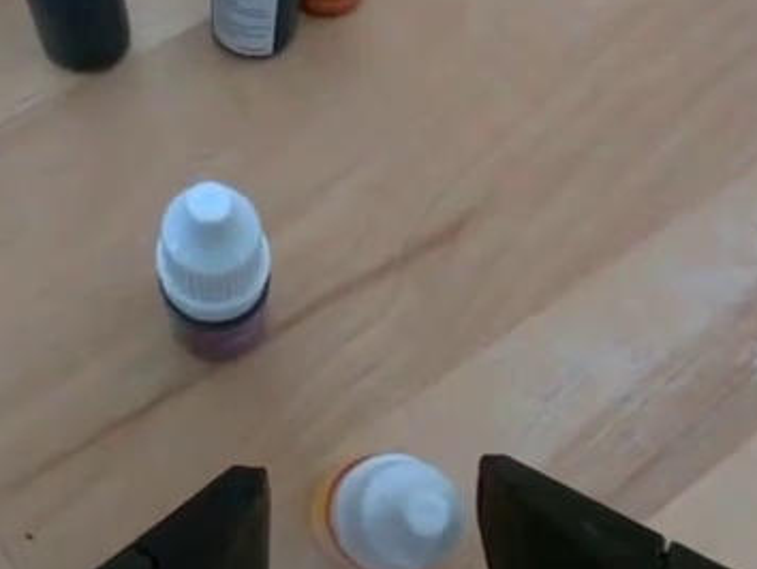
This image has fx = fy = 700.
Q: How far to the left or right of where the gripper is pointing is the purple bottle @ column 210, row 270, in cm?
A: Left: 2.5 centimetres
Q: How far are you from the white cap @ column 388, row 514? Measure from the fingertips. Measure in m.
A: 0.020 metres
